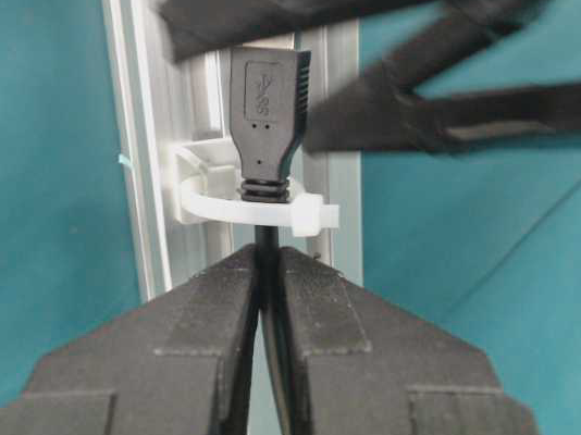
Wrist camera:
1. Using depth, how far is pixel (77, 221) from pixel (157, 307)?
approximately 93 mm
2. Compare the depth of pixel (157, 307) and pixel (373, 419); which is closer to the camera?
pixel (373, 419)
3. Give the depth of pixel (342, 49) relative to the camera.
approximately 182 mm
